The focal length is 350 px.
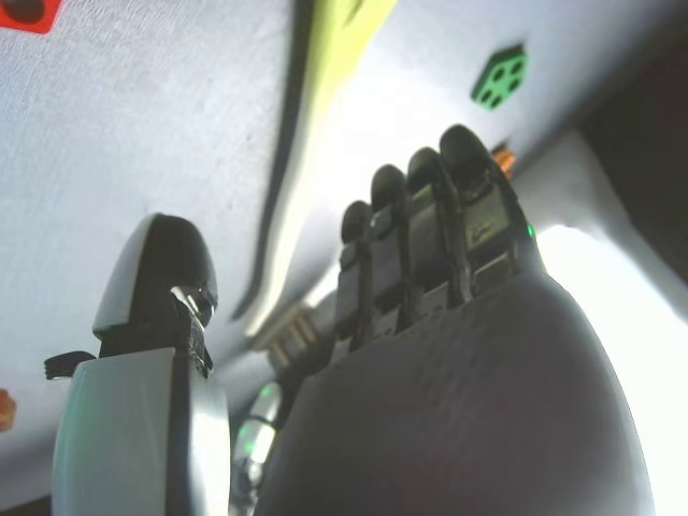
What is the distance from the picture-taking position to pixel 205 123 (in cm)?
19.0

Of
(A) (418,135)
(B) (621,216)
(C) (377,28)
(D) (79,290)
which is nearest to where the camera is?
(C) (377,28)

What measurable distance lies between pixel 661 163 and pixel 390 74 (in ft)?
1.32

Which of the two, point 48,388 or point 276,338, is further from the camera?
point 276,338

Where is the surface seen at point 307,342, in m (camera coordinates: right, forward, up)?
(-0.074, 0.457, -0.097)

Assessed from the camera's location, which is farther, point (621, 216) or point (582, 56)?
point (621, 216)

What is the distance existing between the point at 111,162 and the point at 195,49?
74 millimetres

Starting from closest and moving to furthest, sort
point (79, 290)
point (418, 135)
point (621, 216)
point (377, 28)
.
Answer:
point (377, 28), point (79, 290), point (418, 135), point (621, 216)

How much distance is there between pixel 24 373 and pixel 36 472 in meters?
0.31

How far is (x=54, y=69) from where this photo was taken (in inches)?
5.38

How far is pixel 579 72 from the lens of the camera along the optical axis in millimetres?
348

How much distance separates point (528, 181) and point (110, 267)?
19.19 inches

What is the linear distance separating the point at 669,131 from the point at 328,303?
0.48m

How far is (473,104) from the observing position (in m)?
0.30

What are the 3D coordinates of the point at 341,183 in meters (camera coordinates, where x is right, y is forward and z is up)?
(-0.019, 0.293, 0.071)

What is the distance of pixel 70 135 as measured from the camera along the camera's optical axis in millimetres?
160

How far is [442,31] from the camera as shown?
0.726 feet

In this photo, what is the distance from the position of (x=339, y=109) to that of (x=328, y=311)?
0.29 metres

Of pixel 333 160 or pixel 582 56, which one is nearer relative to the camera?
pixel 333 160

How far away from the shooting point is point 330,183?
286 millimetres

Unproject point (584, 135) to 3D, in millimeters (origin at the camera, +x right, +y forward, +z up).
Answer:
(290, 457, 174)

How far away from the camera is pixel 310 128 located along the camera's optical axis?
0.715 ft

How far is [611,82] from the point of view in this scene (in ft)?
1.32
